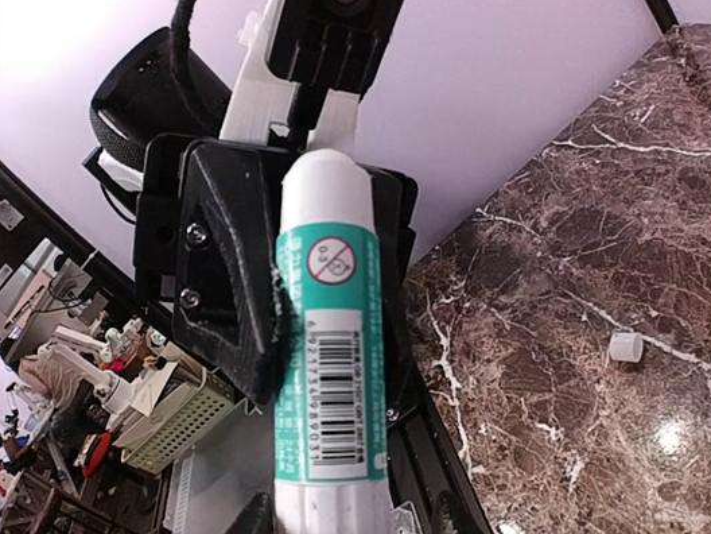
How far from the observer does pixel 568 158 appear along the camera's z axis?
1.921 ft

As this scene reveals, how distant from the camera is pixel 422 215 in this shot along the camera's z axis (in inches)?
27.90

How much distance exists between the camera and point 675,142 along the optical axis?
1.462 ft

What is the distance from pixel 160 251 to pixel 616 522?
1.062 feet

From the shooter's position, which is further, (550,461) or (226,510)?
(226,510)

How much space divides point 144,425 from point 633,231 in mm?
809

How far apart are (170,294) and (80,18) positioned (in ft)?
1.966

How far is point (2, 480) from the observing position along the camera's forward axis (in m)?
2.088

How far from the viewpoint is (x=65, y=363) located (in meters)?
1.092

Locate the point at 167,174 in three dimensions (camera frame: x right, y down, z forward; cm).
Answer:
(-6.4, -3.2, 14.8)

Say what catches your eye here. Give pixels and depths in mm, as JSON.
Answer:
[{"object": "small white cap", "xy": [624, 345], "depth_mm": 326}]

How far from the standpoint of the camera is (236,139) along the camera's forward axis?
0.162 metres

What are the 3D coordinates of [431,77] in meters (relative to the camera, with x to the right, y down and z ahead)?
(0.111, -0.277, 0.632)

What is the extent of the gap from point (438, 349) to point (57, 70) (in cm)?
65.3

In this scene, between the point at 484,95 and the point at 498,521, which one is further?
the point at 484,95

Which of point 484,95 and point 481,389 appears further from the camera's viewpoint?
point 484,95

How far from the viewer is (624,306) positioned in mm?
373

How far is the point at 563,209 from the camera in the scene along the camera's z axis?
1.724 feet
